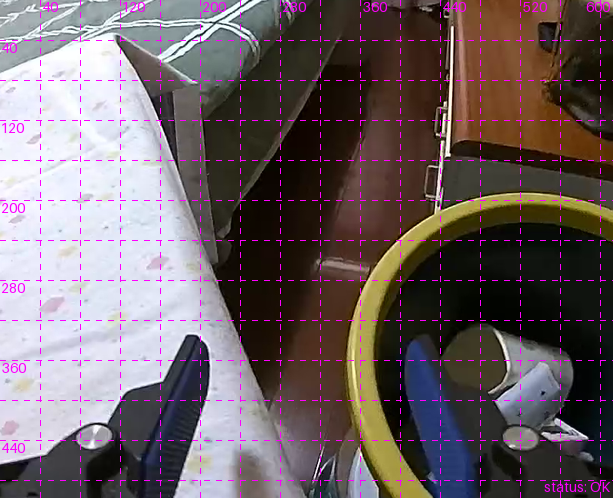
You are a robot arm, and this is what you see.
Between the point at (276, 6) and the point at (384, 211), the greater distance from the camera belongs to the point at (384, 211).
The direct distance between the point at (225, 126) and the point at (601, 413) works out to 81.4 cm.
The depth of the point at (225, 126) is 90.3 cm.
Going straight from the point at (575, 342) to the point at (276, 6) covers 102.2 cm.
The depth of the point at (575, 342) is 30.0 cm.
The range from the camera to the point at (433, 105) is 180.3 cm.
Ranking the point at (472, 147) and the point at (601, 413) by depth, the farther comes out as the point at (472, 147).
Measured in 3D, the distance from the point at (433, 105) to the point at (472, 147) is 136.8 cm.
